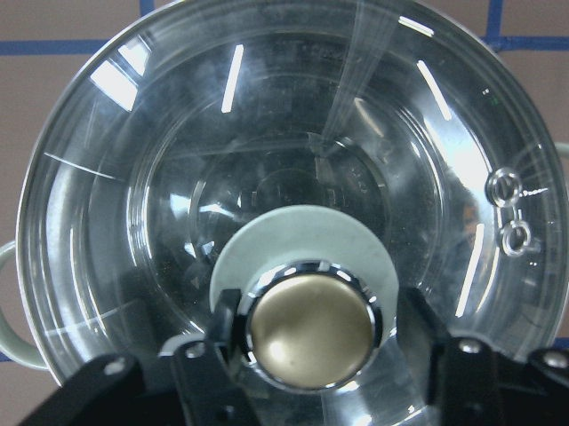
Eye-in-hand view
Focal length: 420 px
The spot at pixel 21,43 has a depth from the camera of 28.2 cm.
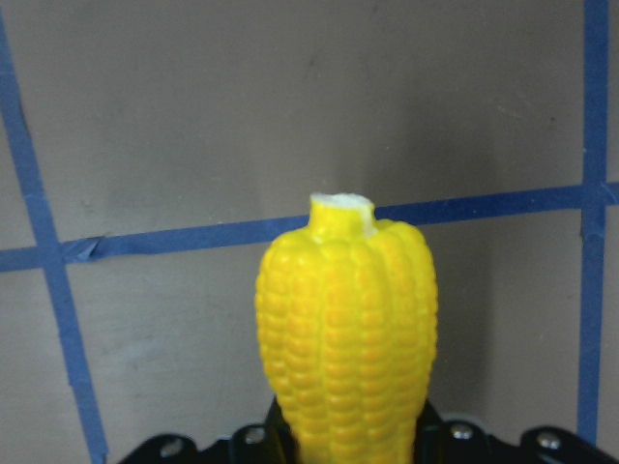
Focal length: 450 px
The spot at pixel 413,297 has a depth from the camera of 11.0 cm.
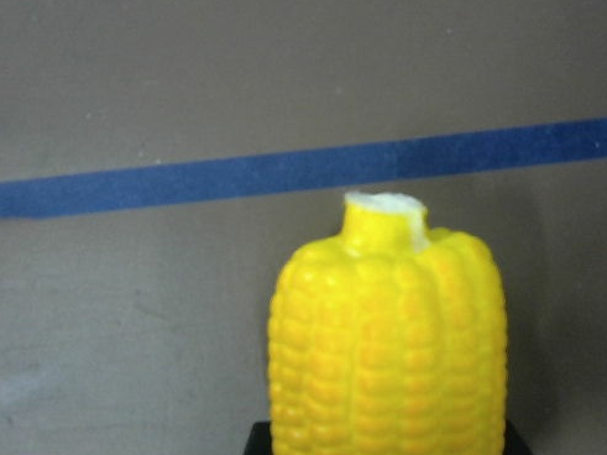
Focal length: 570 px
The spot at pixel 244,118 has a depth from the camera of 14.5 cm.
